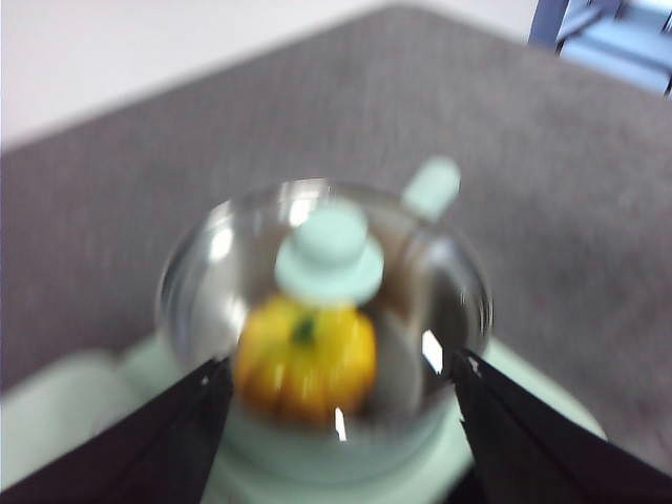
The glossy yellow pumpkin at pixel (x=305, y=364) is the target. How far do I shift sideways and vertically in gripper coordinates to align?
Go 20 mm left and 63 mm down.
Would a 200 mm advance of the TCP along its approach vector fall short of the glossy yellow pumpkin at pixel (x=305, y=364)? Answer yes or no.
No.
